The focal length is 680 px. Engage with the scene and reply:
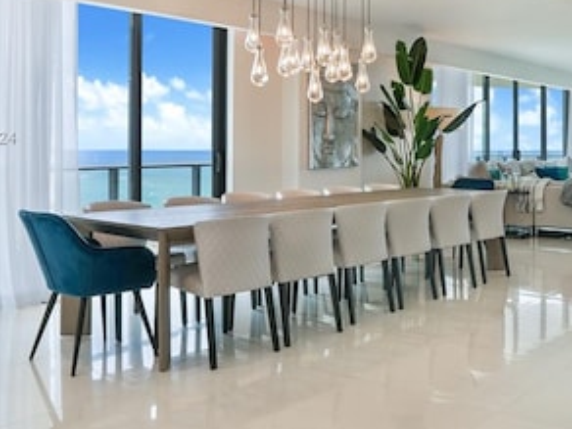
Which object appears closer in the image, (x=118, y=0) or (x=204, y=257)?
(x=204, y=257)

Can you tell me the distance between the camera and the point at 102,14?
379 inches

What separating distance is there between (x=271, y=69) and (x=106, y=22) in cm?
385

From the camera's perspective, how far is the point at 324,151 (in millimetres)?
7727

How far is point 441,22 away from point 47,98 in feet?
14.5

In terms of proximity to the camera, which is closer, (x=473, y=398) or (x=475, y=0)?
(x=473, y=398)

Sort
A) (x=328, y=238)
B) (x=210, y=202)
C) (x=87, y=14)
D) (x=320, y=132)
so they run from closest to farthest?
(x=328, y=238) → (x=210, y=202) → (x=320, y=132) → (x=87, y=14)

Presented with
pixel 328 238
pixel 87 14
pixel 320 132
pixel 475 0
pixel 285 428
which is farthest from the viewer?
pixel 87 14

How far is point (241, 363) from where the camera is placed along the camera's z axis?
12.8 feet

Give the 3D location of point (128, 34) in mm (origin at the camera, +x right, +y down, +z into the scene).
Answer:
(-1400, -1644, 6336)

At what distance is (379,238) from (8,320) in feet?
8.50

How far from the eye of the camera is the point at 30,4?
5500 millimetres

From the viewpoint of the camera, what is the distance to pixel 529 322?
4.41 metres

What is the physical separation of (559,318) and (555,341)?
1.88 ft

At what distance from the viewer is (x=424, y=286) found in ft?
18.5

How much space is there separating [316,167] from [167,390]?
4.46 m

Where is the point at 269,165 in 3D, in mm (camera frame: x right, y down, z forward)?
(-155, -541, 7484)

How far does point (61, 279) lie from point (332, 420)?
68.6 inches

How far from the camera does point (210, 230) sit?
3775 mm

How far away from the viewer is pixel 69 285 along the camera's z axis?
153 inches

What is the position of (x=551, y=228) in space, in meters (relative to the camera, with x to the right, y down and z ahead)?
(3.38, 0.19, 8.38)

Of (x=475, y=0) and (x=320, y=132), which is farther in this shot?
(x=320, y=132)

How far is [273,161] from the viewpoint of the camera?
752 cm
